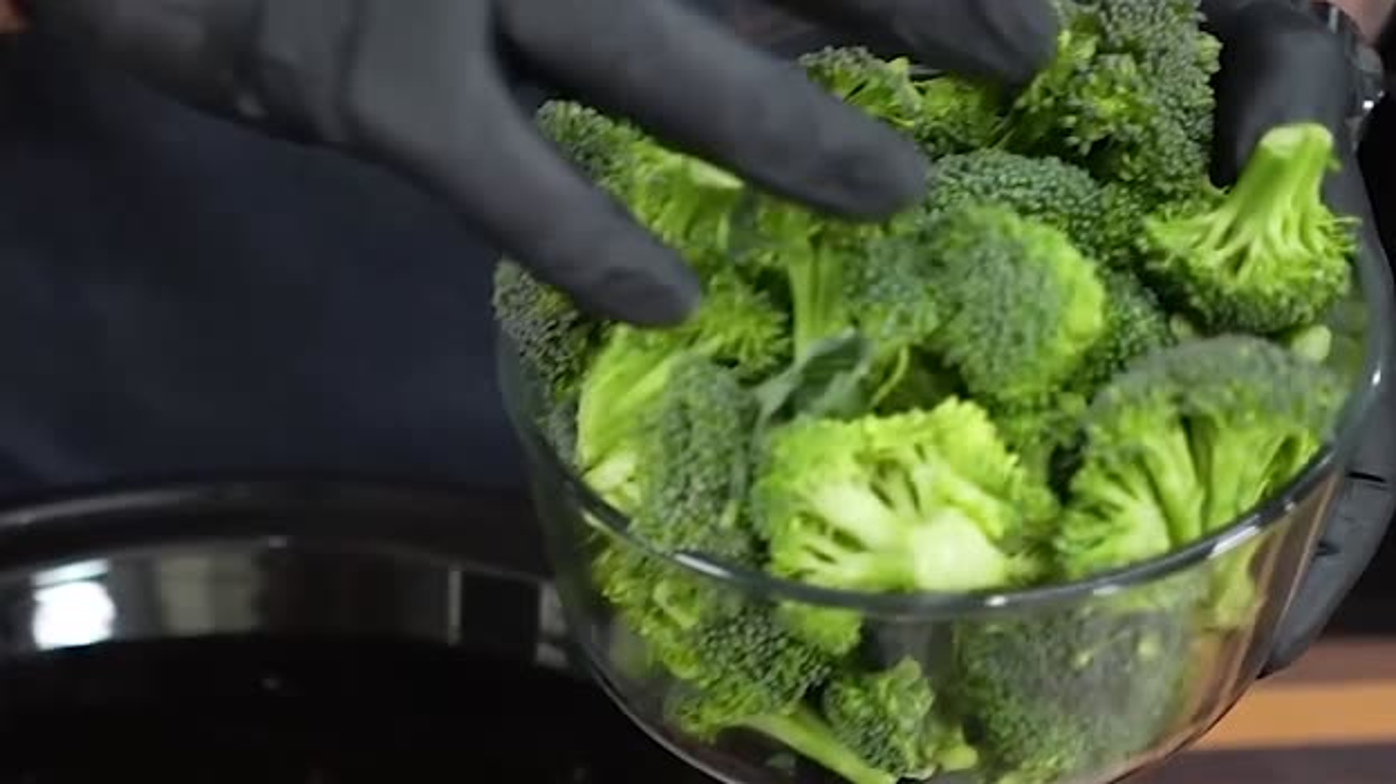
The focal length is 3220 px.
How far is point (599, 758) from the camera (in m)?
0.995
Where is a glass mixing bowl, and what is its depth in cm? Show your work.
Location: (1094, 630)
Edge pixels: (594, 664), (1291, 596)
Apparent size = √((1291 − 594)² + (664 − 596)²) = 700 px
Physical size ≈ 16.6 cm
Depth = focal length × physical size / apparent size = 3220 × 16.6 / 700 = 76.4 cm
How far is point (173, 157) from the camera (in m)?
1.101
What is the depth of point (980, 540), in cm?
72.3
